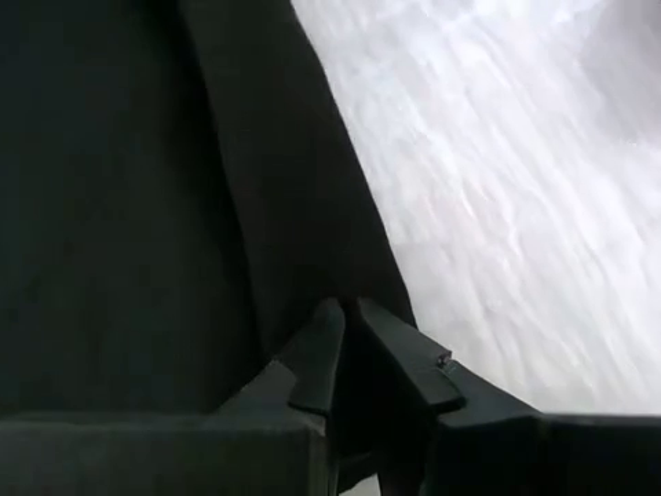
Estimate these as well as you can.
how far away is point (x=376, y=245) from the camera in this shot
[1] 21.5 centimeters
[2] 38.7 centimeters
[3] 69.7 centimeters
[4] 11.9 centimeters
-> 4
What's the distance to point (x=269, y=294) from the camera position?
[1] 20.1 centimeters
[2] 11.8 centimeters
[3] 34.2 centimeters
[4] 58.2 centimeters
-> 2
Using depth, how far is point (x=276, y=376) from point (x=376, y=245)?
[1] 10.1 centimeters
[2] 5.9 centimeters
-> 2
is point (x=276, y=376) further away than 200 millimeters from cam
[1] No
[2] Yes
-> 1
